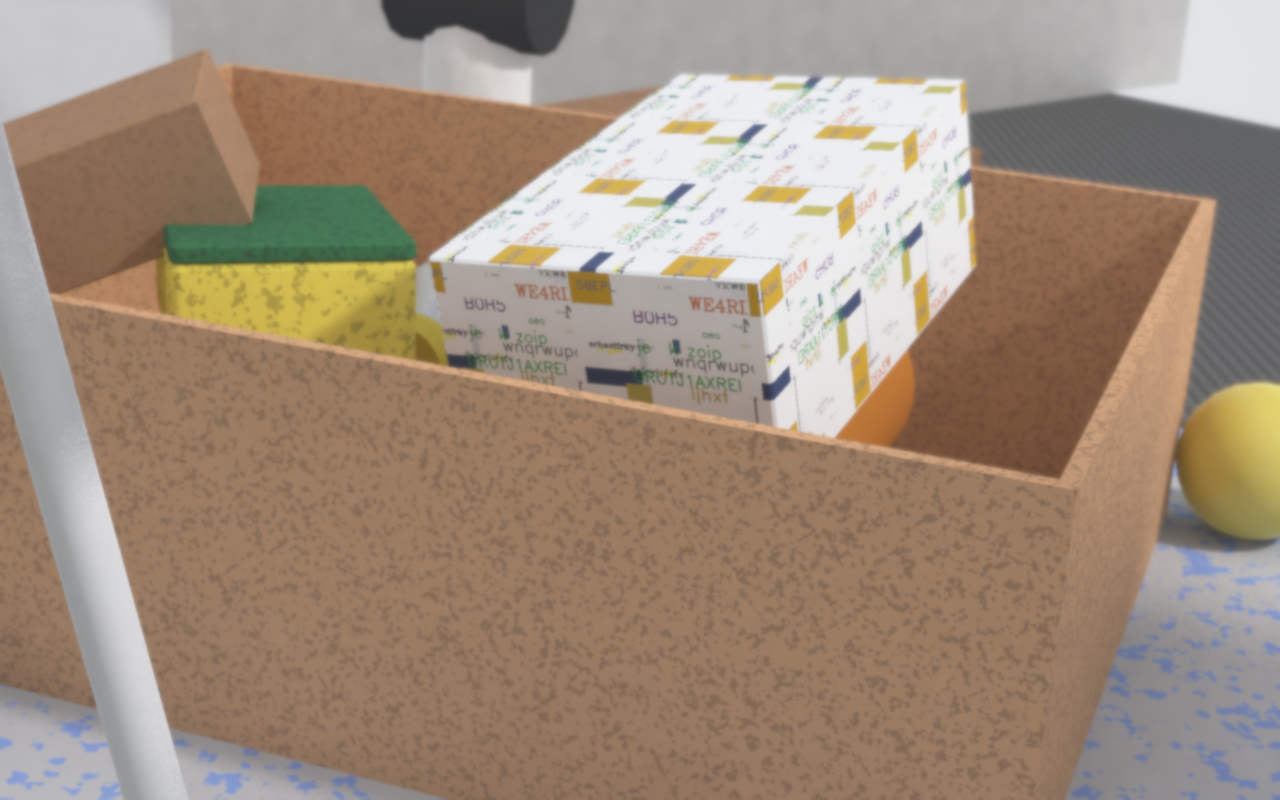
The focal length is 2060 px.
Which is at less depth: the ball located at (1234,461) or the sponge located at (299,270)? The sponge
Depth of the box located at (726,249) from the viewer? 0.532 m
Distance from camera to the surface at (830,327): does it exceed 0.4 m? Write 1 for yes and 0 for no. 1
